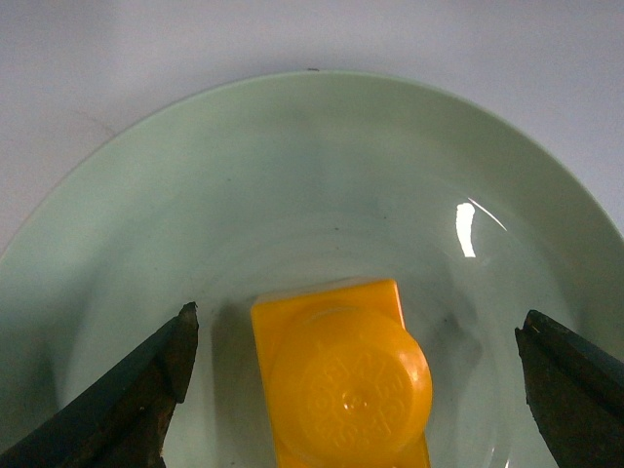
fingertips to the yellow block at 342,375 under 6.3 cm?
yes
